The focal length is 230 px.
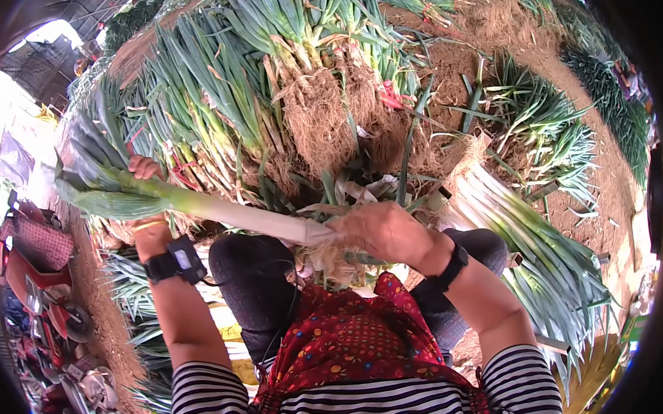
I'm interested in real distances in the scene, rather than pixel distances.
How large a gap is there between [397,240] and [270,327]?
0.33 meters

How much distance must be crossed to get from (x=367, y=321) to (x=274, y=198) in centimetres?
58.0

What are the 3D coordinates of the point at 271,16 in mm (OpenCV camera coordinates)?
(-176, -608, 526)

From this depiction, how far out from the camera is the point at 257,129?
2.446 feet

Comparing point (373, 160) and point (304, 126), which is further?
point (373, 160)

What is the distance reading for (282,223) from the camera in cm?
28.4

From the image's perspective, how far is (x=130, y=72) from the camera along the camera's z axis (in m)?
1.68

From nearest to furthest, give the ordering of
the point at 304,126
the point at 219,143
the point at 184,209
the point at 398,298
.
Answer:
the point at 184,209 → the point at 398,298 → the point at 304,126 → the point at 219,143

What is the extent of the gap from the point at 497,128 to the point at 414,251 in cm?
108.5

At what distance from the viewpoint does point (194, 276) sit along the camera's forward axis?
0.861ft

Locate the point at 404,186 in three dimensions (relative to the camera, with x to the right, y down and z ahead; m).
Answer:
(0.236, -0.064, 0.721)

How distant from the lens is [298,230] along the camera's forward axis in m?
0.29

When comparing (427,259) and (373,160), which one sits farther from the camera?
(373,160)

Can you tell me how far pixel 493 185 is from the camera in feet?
2.04

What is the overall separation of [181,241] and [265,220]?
0.408 ft

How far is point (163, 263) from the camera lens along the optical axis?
0.821 feet

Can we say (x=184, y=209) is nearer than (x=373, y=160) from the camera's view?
Yes

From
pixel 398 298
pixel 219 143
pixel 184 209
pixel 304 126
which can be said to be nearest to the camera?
pixel 184 209

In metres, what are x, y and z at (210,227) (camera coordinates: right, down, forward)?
(-0.504, 0.087, 0.865)

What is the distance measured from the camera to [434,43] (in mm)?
1105

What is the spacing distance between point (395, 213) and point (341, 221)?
0.07 m

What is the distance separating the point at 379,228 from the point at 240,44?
86.7 cm

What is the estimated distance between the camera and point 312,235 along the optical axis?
0.937 ft
